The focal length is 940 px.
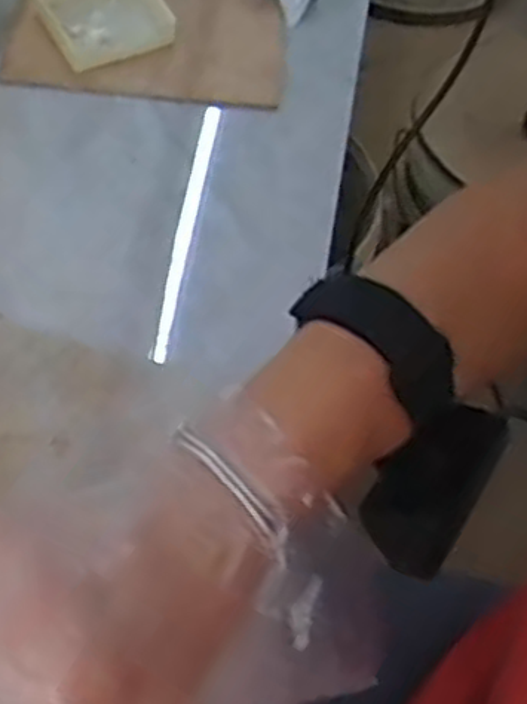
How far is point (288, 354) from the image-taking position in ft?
1.10

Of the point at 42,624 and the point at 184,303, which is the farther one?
the point at 184,303

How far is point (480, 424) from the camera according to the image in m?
0.36

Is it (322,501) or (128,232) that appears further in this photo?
(128,232)

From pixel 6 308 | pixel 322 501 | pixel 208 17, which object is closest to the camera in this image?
pixel 322 501

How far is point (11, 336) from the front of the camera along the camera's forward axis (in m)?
0.49

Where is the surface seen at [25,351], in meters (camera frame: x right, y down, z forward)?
(-0.124, 0.000, 0.483)

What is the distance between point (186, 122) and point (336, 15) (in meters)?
0.15

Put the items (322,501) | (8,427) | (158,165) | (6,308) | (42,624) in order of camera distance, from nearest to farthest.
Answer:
(42,624) < (322,501) < (8,427) < (6,308) < (158,165)

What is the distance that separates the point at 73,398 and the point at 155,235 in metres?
0.12

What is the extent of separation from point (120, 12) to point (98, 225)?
16.9cm

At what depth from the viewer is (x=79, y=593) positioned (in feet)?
0.85

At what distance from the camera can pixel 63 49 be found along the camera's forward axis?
604 millimetres

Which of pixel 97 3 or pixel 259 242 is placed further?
pixel 97 3

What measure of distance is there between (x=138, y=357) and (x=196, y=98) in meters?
0.20

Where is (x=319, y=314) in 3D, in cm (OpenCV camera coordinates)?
(2.0, -1.4, 34.2)

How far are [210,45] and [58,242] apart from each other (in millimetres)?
186

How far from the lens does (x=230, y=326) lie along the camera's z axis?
508mm

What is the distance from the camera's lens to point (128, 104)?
1.949ft

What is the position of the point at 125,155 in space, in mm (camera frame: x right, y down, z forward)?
(-87, -123, 577)

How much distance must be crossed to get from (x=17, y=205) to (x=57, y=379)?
0.413 ft

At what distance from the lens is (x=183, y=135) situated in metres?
0.59

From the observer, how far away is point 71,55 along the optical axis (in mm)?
602
